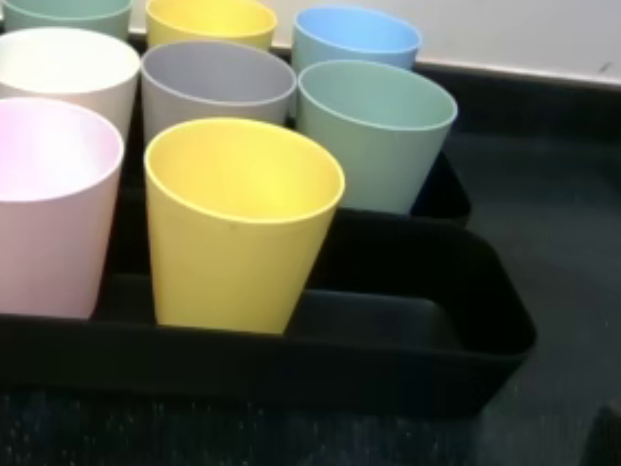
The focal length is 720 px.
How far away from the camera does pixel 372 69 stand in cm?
38.3

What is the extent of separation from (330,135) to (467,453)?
15.1cm

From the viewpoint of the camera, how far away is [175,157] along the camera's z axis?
0.952ft

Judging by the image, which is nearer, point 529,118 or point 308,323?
point 308,323

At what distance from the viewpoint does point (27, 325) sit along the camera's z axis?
25.1cm

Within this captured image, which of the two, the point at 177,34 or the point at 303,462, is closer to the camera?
the point at 303,462

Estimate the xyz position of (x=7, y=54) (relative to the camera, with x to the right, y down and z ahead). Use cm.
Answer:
(-14.6, -8.6, 32.5)

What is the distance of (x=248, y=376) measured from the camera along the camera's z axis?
278 mm

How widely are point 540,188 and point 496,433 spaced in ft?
0.764

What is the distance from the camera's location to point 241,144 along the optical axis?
30.5cm

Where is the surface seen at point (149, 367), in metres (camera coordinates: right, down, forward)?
(-0.063, 0.052, 0.271)

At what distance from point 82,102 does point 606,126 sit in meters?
0.425

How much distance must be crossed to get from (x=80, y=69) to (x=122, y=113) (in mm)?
45

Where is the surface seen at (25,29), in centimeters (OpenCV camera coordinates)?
(-15.4, -11.0, 36.5)

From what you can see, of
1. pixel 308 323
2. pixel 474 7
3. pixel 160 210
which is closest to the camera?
pixel 160 210

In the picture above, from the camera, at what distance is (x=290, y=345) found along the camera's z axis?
268 millimetres

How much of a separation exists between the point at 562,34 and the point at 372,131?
0.294 metres

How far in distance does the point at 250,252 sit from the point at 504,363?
0.352 ft

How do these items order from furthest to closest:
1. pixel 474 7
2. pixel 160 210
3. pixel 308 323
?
pixel 474 7
pixel 308 323
pixel 160 210

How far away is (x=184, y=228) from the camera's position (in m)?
0.252

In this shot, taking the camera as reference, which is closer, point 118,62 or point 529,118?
point 118,62

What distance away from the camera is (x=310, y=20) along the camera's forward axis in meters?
0.433

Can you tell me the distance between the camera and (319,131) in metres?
0.348
